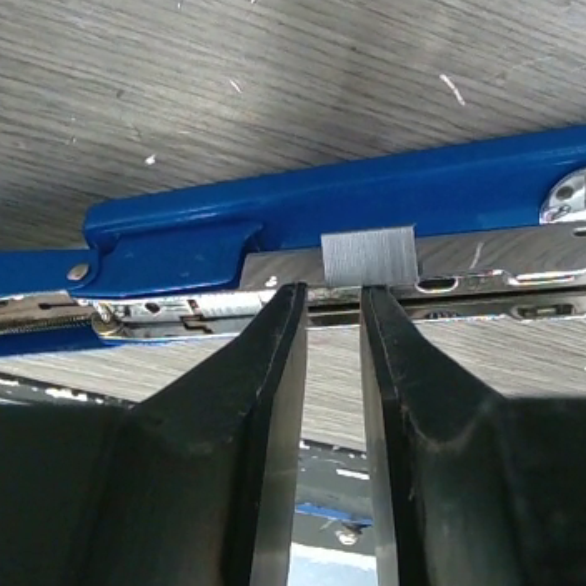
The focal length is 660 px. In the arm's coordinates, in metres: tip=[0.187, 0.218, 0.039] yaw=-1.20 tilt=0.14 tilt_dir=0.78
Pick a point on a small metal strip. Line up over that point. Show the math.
Small metal strip: pixel (368, 255)
Spot straight below the gripper: (332, 298)
Gap right in the image ≈ 0.008 m
Gap up in the image ≈ 0.013 m
Image right, in the arm's axes = (cos(yaw), sin(yaw)) = (cos(-1.20), sin(-1.20)) = (0.362, -0.932)
Image up, in the arm's axes = (-sin(yaw), cos(yaw)) = (0.932, 0.362)
Move = gap right * image right + gap up * image up = 0.008 * (0.362, -0.932) + 0.013 * (0.932, 0.362) = (0.015, -0.003) m
Goal = tip + move = (0.187, 0.218) + (0.015, -0.003) = (0.202, 0.215) m
Distance to move = sqrt(0.015^2 + (-0.003)^2) = 0.015 m
Already lined up (within 0.02 m)? 0.015 < 0.02, so yes
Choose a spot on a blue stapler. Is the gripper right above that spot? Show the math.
Blue stapler: pixel (526, 228)
Spot straight below the gripper: (332, 298)
Gap right in the image ≈ 0.043 m
Gap up in the image ≈ 0.015 m
Image right, in the arm's axes = (cos(yaw), sin(yaw)) = (cos(-1.20), sin(-1.20)) = (0.362, -0.932)
Image up, in the arm's axes = (-sin(yaw), cos(yaw)) = (0.932, 0.362)
Move = gap right * image right + gap up * image up = 0.043 * (0.362, -0.932) + 0.015 * (0.932, 0.362) = (0.030, -0.035) m
Goal = tip + move = (0.187, 0.218) + (0.030, -0.035) = (0.217, 0.183) m
Distance to move = sqrt(0.030^2 + (-0.035)^2) = 0.046 m
Lined up (within 0.02 m)? 0.046 >= 0.02, so no
